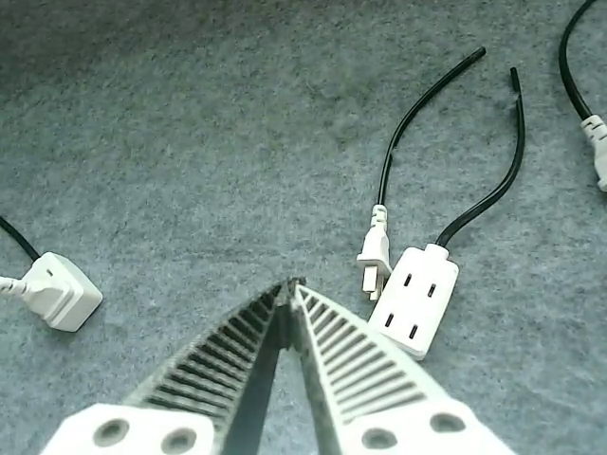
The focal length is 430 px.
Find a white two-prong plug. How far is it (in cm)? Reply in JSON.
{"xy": [53, 288], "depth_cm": 24.9}
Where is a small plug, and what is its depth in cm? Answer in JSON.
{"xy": [595, 128], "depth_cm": 21.9}
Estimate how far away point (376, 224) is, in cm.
23.1
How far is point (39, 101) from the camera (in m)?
0.362
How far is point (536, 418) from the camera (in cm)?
19.0
